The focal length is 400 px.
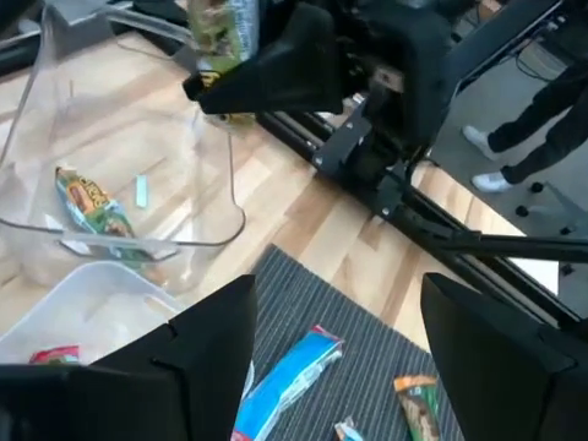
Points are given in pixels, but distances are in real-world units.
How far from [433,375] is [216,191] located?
30.1cm

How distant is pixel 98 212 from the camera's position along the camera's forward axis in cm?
36.1

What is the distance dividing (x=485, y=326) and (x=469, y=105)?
2.995m

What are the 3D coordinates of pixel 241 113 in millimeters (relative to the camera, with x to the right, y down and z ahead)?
(-28, -58, 218)

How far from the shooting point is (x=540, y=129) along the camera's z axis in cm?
226.6

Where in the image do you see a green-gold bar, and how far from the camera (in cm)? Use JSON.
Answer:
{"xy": [97, 213], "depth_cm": 36.0}

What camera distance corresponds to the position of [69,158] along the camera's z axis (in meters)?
0.398

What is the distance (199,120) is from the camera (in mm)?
500

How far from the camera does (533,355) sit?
6.1 cm

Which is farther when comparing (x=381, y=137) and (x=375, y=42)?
(x=381, y=137)

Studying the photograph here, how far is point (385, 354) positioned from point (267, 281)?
14.8 centimetres

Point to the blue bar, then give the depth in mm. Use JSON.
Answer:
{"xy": [293, 373], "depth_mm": 351}

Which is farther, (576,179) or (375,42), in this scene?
(576,179)

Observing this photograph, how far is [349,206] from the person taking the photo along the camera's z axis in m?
0.522

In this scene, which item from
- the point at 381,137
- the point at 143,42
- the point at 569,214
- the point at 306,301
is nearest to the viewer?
the point at 306,301

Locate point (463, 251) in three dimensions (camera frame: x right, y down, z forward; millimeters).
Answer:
(221, 41, 509)

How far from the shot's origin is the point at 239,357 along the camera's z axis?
3.45 inches

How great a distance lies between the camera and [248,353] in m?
0.095

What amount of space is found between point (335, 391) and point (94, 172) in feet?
1.045
